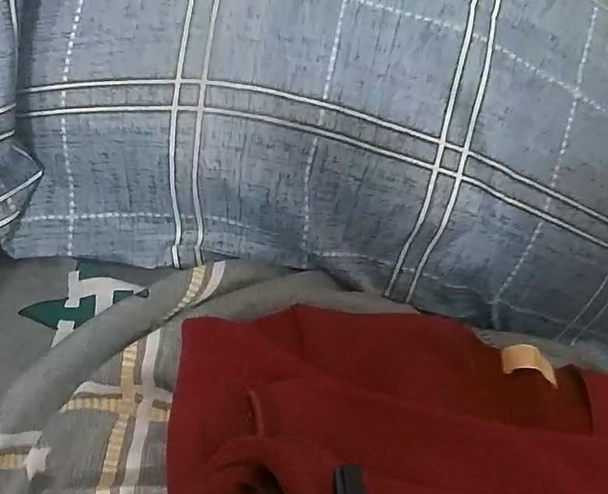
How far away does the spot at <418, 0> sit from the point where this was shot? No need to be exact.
Looking through the camera, the spot at <418, 0> is about 24 cm away.

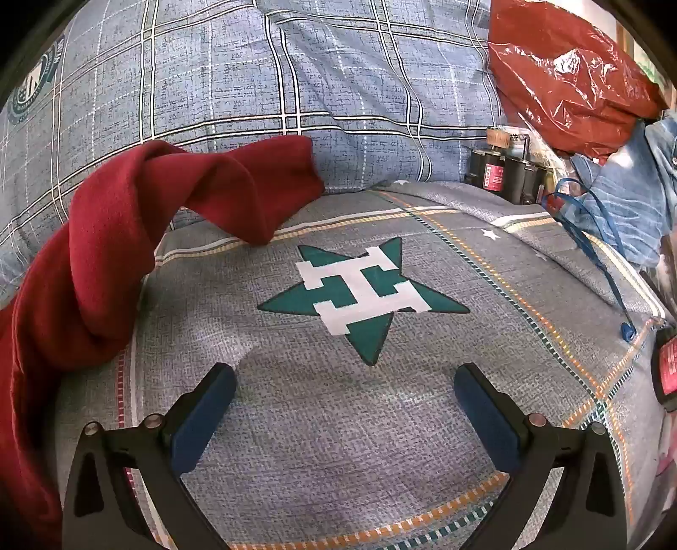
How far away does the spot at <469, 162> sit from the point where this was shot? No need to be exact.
Looking through the camera, the spot at <469, 162> is about 30 cm away.

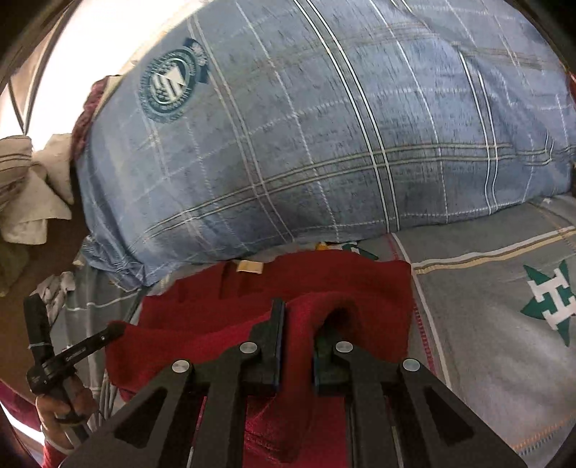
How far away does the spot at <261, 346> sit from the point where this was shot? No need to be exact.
Looking through the camera, the spot at <261, 346> is about 8 cm away.

